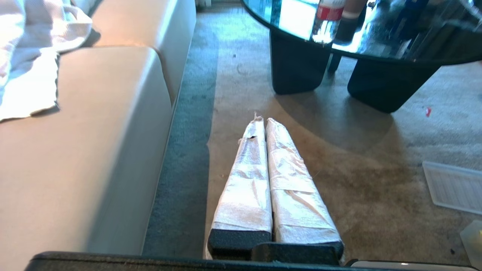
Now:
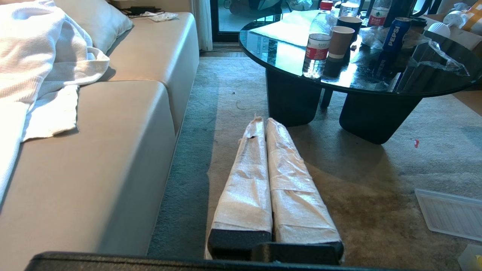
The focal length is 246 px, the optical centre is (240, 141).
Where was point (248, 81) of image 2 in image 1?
[250, 42]
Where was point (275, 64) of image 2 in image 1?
[280, 26]
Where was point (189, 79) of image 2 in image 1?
[185, 43]
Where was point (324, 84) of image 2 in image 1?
[334, 50]
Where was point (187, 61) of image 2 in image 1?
[182, 21]
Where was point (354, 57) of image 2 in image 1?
[371, 16]
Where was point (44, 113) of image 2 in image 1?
[20, 88]
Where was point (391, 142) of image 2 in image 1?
[401, 110]
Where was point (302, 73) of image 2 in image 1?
[311, 36]
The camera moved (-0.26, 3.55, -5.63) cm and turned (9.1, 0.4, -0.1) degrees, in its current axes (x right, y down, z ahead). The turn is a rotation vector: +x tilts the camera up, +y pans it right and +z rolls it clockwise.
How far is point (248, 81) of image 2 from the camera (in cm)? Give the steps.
Match in image 1: (250, 42)
Lens distortion: small
Without the rotation = (250, 42) rotated by (-9.1, -0.4, 0.1) degrees = (248, 85)
Disparity in y = 85 - 81 = 4 px, too small to triangulate
Depth ~ 167.2 cm
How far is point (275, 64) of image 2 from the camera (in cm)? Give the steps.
Match in image 1: (280, 26)
Lens distortion: small
Without the rotation = (280, 26) rotated by (-9.1, -0.4, 0.1) degrees = (276, 71)
Disparity in y = 71 - 64 = 7 px, too small to triangulate
Depth ~ 83.6 cm
